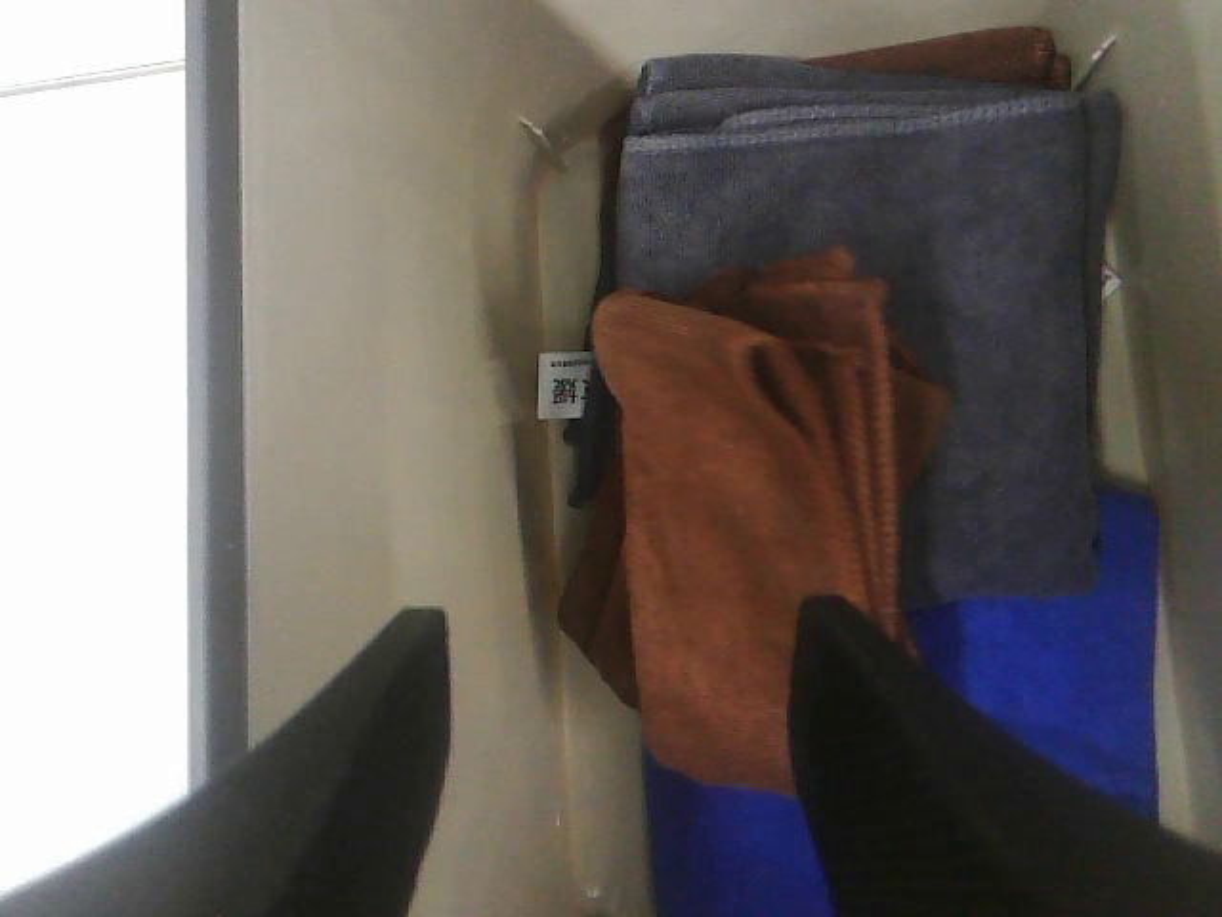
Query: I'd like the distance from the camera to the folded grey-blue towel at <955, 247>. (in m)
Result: 0.315 m
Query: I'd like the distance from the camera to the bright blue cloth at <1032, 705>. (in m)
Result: 0.308 m
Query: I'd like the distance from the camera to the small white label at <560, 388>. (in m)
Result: 0.364 m
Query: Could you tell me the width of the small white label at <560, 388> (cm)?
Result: 2.0 cm
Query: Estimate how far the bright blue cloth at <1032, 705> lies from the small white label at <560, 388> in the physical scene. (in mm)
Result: 194 mm
